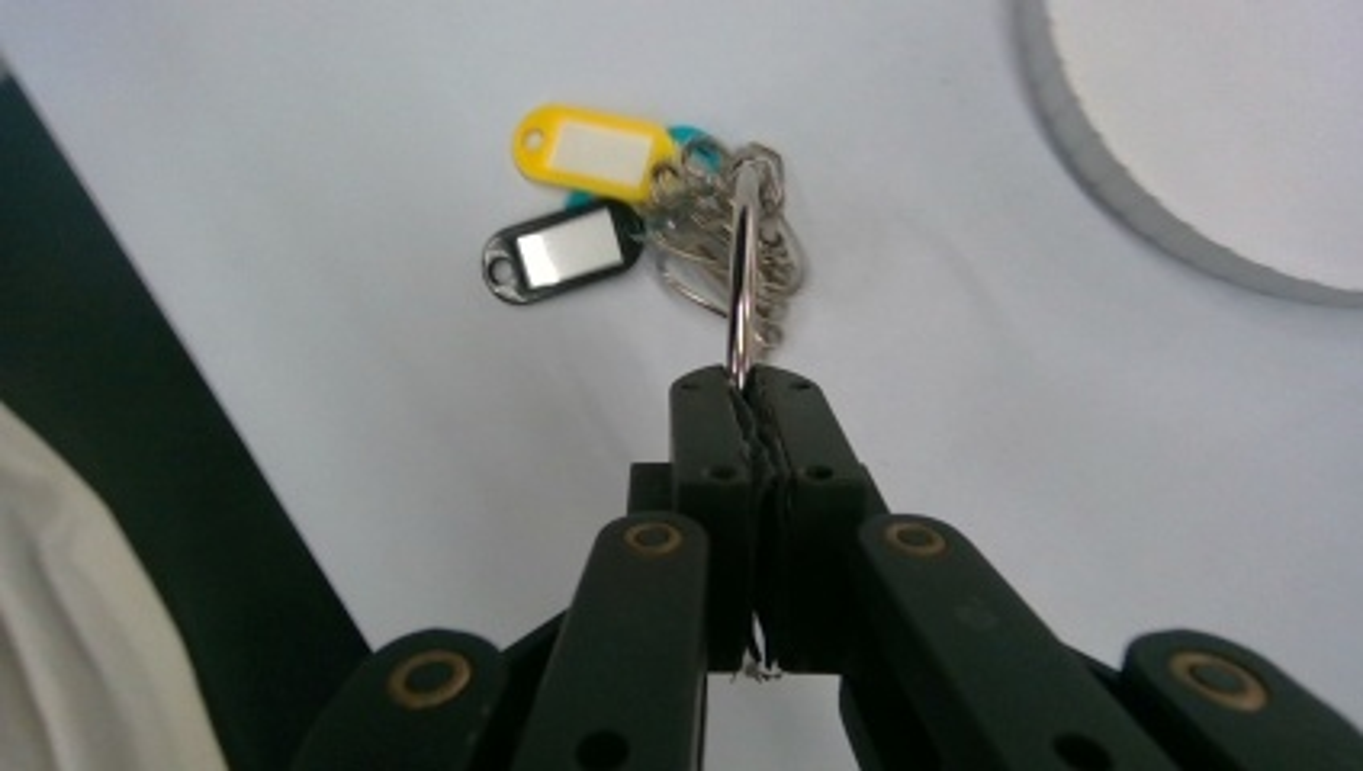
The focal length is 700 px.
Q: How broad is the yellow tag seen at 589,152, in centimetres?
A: 2
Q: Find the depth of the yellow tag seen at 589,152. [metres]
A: 0.19
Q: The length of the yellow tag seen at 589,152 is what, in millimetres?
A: 40
